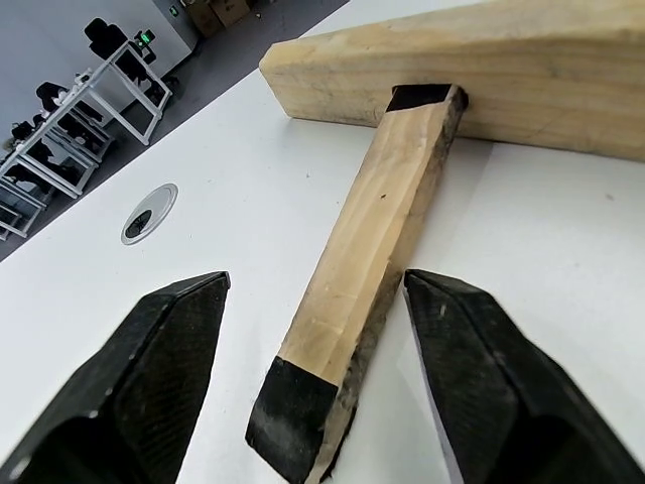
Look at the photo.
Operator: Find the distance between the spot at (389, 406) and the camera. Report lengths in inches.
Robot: ~3.7in
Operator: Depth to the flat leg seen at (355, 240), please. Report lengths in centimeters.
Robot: ~10.1cm
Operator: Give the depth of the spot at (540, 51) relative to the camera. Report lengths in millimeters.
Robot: ~84mm
